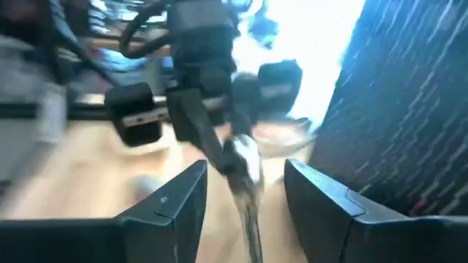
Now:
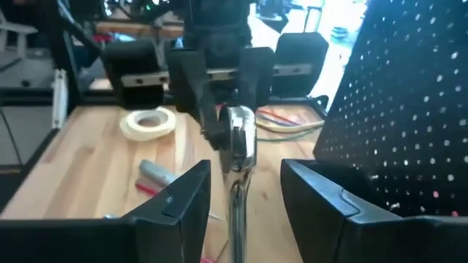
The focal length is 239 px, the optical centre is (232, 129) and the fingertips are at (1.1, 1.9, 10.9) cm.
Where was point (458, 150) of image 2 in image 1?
[440, 160]
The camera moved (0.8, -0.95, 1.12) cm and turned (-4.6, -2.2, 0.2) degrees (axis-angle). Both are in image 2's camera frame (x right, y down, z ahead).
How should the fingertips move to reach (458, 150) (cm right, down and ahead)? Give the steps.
Same point in image 1: (440, 160)
Lens distortion: small
With the camera's turn undone = (440, 160) rotated by (4.6, 2.2, -0.2) degrees = (455, 141)
Parallax in y = 141 - 150 = -9 px, too small to triangulate
Depth: about 25.0 cm
Right of the camera: about 23.9 cm
Down from the camera: about 2.3 cm
From the fingertips = (right, down, depth) - fingertips = (23.9, 2.3, 25.0) - (1.1, 1.9, 10.9) = (22.8, 0.4, 14.1) cm
Between the fingers? no
